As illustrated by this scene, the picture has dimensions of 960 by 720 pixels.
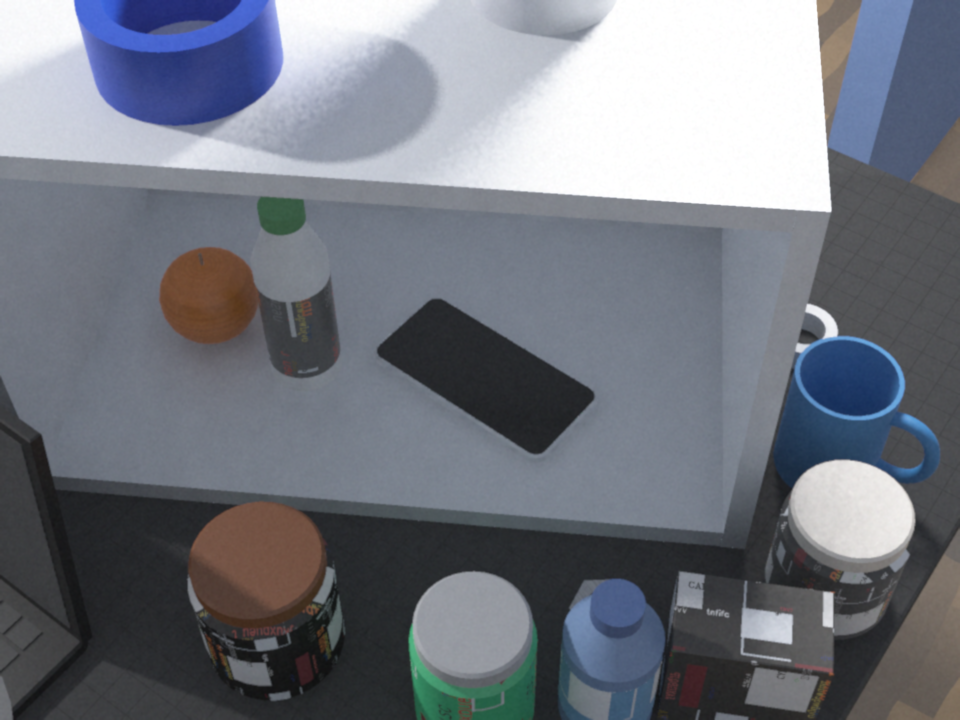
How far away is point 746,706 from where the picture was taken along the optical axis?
821 mm

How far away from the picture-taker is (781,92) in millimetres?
749

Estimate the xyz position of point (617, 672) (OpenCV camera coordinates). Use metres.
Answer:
(0.076, 0.173, 0.776)

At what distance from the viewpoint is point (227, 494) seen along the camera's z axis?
94.8 centimetres

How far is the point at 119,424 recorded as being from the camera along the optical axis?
981 millimetres

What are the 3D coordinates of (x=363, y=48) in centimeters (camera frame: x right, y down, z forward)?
(-6.5, -17.3, 77.6)

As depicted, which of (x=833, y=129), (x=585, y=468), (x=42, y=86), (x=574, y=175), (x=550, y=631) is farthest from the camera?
(x=833, y=129)

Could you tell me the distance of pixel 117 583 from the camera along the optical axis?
0.92m

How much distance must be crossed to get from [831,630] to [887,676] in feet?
2.91

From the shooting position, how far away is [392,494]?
0.94 meters

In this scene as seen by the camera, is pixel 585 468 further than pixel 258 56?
Yes

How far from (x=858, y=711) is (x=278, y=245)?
1.00 m

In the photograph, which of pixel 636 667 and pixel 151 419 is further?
pixel 151 419

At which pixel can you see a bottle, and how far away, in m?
(610, 655), 0.773 m

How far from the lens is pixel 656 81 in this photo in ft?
2.48

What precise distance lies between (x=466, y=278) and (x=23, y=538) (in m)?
0.39

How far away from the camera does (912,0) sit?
1636mm

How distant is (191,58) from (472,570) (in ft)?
1.28
